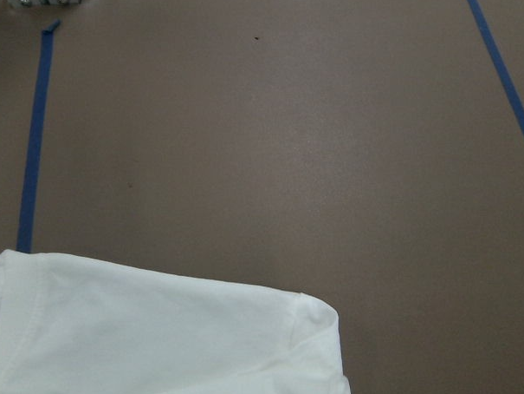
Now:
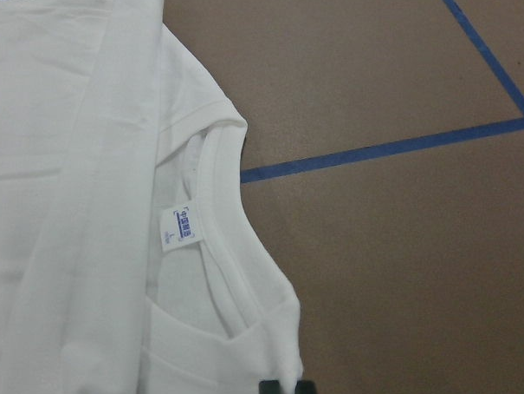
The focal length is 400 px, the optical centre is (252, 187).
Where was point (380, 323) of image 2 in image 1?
out of view
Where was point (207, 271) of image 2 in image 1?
out of view
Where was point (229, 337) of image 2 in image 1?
out of view
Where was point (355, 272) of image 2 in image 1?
out of view
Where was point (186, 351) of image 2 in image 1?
out of view
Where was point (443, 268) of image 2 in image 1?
out of view
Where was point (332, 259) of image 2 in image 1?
out of view
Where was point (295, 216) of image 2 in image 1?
out of view
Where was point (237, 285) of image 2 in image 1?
out of view
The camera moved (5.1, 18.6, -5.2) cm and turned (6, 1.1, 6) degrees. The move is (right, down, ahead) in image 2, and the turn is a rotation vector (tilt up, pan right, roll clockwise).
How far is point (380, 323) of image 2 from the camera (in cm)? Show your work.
Match in image 1: out of view, so can't triangulate
Depth ≈ 22.3 cm
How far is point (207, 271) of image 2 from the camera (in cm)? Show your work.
Match in image 1: out of view, so can't triangulate
Depth ≈ 23.1 cm
